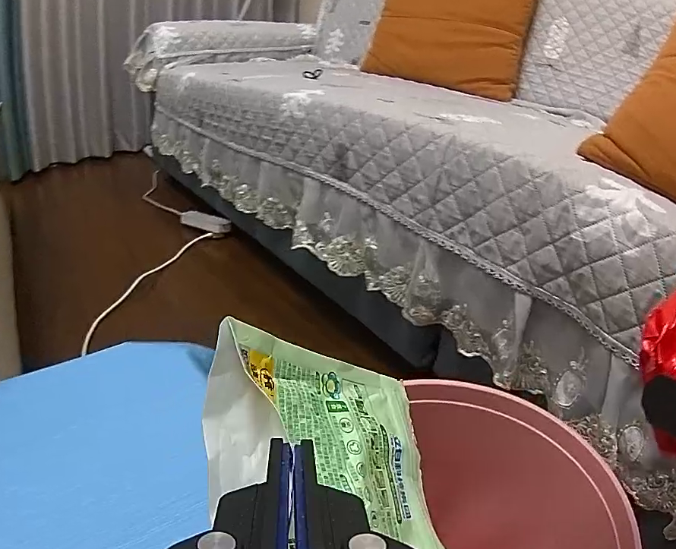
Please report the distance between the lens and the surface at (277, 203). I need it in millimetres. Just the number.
900
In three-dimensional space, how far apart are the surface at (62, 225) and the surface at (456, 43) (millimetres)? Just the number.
1240
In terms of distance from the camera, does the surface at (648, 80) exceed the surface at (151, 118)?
Nope
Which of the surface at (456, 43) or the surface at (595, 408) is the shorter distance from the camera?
surface at (595, 408)
